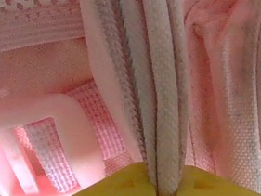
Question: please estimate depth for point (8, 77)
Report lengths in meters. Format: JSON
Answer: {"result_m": 0.111}

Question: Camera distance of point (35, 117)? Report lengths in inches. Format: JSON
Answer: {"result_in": 4.1}

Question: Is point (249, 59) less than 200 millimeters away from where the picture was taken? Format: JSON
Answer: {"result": true}

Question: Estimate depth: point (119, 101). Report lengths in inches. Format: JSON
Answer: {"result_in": 3.4}

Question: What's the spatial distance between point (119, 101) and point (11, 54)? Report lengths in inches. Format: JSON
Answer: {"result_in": 1.6}

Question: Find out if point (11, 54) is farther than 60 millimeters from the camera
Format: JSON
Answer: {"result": true}

